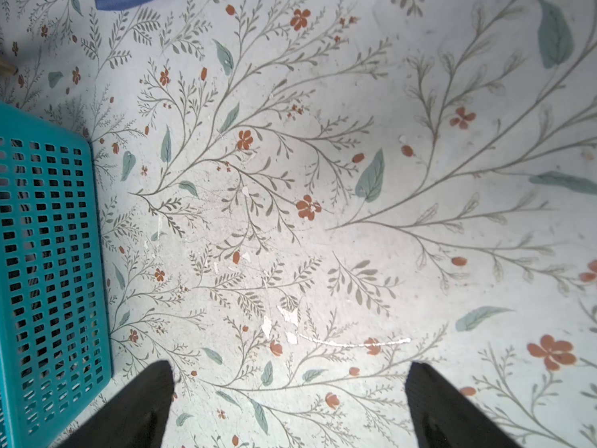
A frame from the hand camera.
Counting only the direction the gripper points, the basket at (29,159) is ahead of the jaw tips by seventeen centimetres.
Centering the tool tip on the basket at (29,159) calls for a sideways translation of twenty-four centimetres left.
